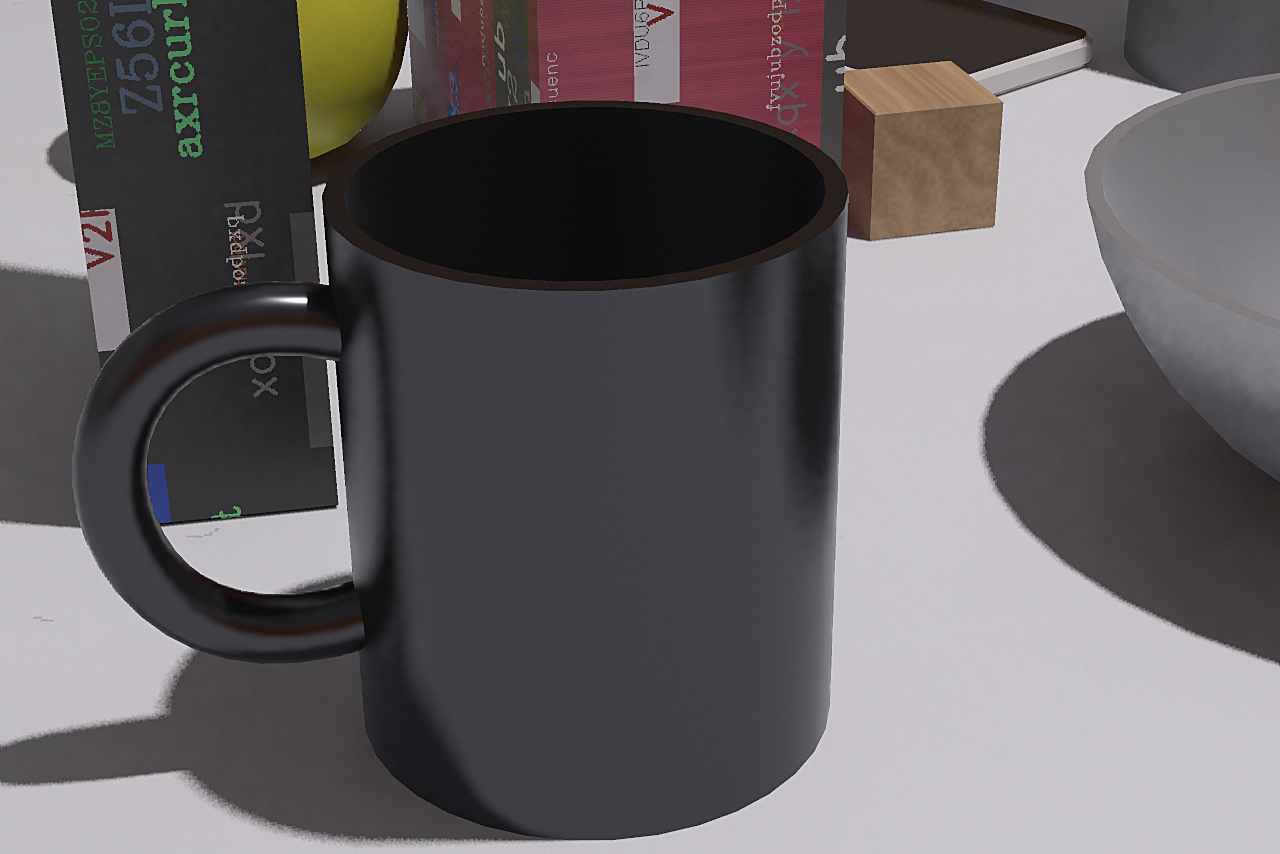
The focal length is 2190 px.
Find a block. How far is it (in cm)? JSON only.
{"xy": [919, 150], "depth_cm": 48.6}
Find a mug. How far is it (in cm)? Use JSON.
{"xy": [543, 460], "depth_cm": 27.6}
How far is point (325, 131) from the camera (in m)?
0.517
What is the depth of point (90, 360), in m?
0.441
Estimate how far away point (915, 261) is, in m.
0.483
